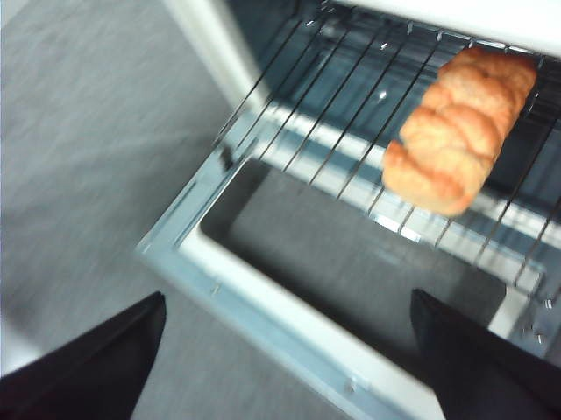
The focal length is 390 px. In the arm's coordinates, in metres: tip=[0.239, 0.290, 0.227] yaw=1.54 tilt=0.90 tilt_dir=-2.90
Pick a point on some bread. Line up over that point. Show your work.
Bread: at (460, 131)
Going straight down, the gripper lands at: (363, 363)
Gap right in the picture ≈ 0.072 m
Gap up in the picture ≈ 0.107 m
Picture right, in the arm's axes = (cos(yaw), sin(yaw)) = (cos(1.54), sin(1.54)) = (0.031, 1.000)
Picture up, in the arm's axes = (-sin(yaw), cos(yaw)) = (-1.000, 0.031)
Move = gap right * picture right + gap up * picture up = 0.072 * (0.031, 1.000) + 0.107 * (-1.000, 0.031) = (-0.105, 0.075) m
Target = tip + move = (0.239, 0.290) + (-0.105, 0.075) = (0.134, 0.365) m
Length of the move = sqrt((-0.105)^2 + 0.075^2) = 0.129 m
Already lined up (within 0.02 m)? 0.129 >= 0.02, so no
